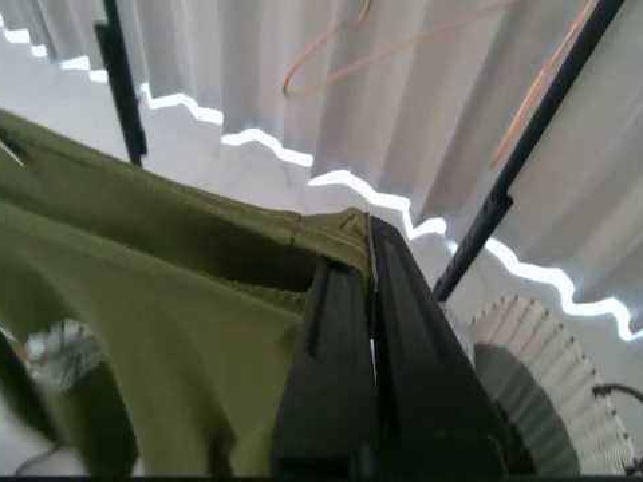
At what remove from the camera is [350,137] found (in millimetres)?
1540

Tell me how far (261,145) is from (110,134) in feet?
1.891

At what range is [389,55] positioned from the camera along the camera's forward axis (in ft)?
4.126

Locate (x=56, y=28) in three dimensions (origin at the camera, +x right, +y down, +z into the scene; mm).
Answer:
(-1107, -889, 1797)

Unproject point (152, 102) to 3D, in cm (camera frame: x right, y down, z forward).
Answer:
(-70.8, -57.9, 180.7)

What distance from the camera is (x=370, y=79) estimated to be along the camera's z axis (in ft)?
4.427

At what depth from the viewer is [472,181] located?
1.369 m

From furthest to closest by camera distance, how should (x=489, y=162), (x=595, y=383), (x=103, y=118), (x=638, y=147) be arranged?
(x=103, y=118), (x=489, y=162), (x=638, y=147), (x=595, y=383)

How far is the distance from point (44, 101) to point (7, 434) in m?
1.318

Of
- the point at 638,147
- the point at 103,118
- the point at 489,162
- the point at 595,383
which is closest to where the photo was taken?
the point at 595,383

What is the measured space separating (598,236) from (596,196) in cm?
16.0

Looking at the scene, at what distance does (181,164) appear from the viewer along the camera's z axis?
5.311 feet

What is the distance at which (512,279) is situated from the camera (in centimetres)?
148.7

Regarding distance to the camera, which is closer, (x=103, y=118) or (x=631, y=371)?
(x=631, y=371)

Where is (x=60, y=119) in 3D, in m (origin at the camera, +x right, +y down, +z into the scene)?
(-1.010, -0.470, 1.670)

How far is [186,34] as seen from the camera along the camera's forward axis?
5.197 feet

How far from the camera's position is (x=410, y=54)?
1219 millimetres

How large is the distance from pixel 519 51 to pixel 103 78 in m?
1.644

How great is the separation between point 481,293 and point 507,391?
481mm

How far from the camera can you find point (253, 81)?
1.588m

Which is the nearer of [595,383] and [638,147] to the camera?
[595,383]

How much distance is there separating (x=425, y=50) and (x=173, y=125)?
1045mm
